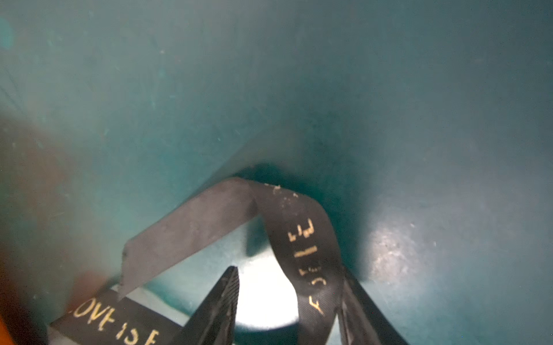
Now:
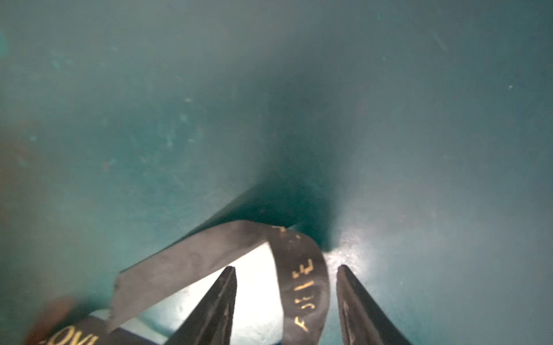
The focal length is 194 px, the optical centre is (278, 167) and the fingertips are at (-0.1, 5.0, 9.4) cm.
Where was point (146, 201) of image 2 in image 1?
[141, 168]
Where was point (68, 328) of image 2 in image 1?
[91, 299]
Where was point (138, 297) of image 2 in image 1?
[144, 267]
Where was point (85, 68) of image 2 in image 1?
[73, 40]
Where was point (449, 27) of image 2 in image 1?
out of view
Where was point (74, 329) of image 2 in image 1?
[95, 300]
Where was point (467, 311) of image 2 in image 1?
out of view
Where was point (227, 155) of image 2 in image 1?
[210, 106]
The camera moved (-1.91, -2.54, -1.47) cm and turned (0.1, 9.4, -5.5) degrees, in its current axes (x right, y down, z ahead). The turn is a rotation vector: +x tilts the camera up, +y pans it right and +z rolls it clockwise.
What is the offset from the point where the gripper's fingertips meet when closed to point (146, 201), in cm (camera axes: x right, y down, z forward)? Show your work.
Match in image 1: (141, 168)
Lens distortion: small
With the camera's turn undone = (141, 168) rotated by (-0.1, -9.4, 5.5) degrees = (87, 152)
Parallax in x = 87 - 146 = -59 px
Pixels from centre = 87 - 278 = -191 px
Depth = (focal length * move right - pixels from centre * move ahead) / parallax = (194 * (-1.91) - (-191) * (-1.47)) / (-59) = (-370.54 - 280.77) / (-59) = -651.31 / (-59) = 11.0 cm
Right of the camera ~ -7.5 cm
Down from the camera ~ 1.8 cm
Offset = (right, down, depth) - fingertips = (-7.5, 1.8, 11.0) - (-0.1, 5.0, 9.4) = (-7.4, -3.2, 1.6) cm
Is that point where the fingertips would close? no
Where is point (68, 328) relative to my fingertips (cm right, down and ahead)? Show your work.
Match in image 1: (91, 299)
Lens distortion: small
With the camera's turn undone = (91, 299) rotated by (-0.1, -9.4, 5.5) degrees = (1, 304)
Parallax in x = 1 - 68 = -67 px
Pixels from centre = 1 - 278 = -277 px
Depth = (focal length * move right - pixels from centre * move ahead) / parallax = (194 * (-1.91) - (-277) * (-1.47)) / (-67) = (-370.54 - 407.19) / (-67) = -777.73 / (-67) = 11.6 cm
Right of the camera ~ -12.6 cm
Down from the camera ~ 9.0 cm
Offset = (right, down, depth) - fingertips = (-12.6, 9.0, 11.6) - (-0.1, 5.0, 9.4) = (-12.5, 4.0, 2.2) cm
Is that point where the fingertips would close? no
